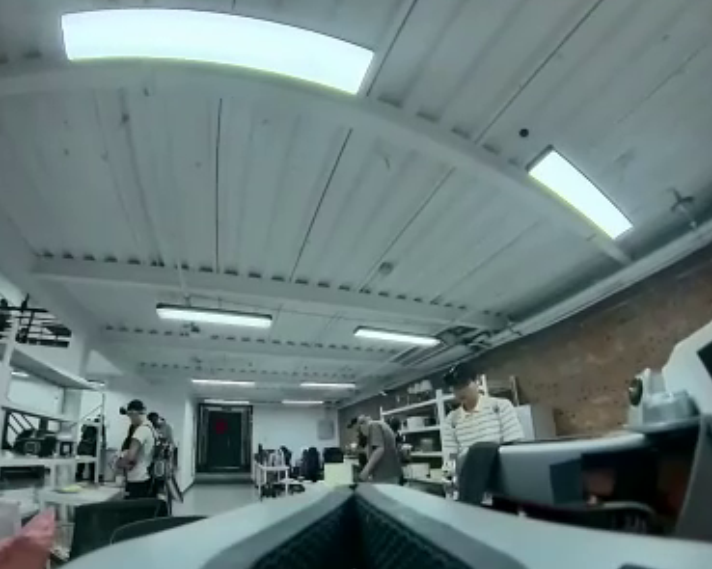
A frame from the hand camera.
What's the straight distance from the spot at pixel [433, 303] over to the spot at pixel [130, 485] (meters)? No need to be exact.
3.82 m
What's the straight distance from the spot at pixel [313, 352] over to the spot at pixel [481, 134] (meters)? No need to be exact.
3.81 m
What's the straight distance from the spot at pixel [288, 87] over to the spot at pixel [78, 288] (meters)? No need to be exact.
3.33 m
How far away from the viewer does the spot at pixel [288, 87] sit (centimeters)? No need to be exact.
124 cm
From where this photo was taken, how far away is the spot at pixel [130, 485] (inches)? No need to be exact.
70 in
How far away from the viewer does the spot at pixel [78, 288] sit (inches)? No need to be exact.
103 in
